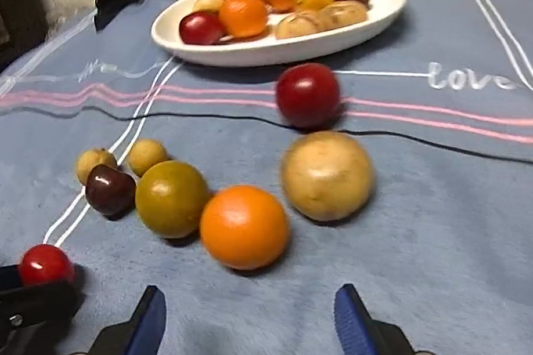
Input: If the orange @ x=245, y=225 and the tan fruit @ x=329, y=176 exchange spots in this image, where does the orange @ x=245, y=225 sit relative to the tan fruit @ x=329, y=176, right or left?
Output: right
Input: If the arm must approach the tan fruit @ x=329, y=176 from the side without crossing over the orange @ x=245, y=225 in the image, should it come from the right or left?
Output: right
